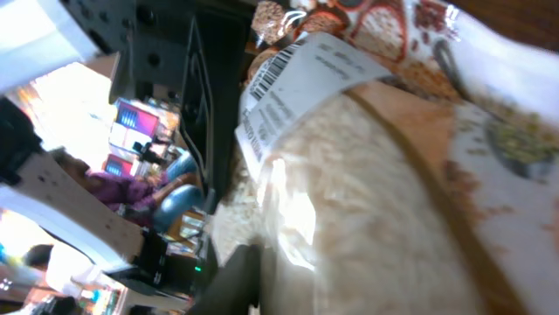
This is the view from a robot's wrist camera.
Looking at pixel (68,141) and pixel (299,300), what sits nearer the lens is pixel (299,300).
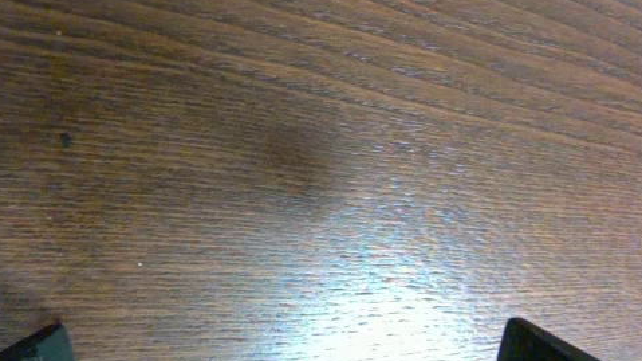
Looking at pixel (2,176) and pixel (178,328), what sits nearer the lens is pixel (2,176).
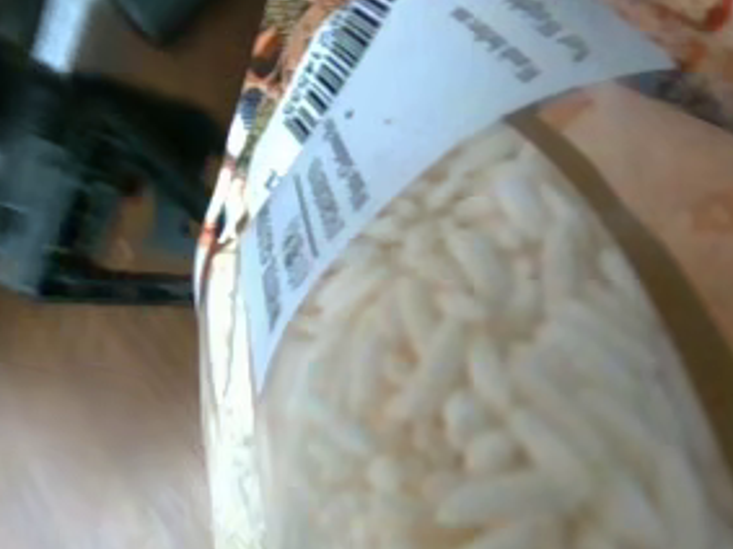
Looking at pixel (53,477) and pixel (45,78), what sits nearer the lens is pixel (45,78).
